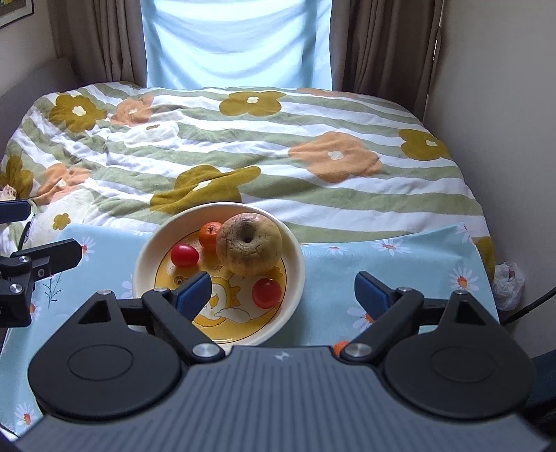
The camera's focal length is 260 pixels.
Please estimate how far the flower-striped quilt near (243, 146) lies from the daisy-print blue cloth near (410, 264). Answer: 64.5 cm.
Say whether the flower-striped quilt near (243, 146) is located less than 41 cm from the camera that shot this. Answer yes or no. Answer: No.
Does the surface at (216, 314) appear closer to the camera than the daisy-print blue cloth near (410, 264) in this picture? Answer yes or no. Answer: Yes.
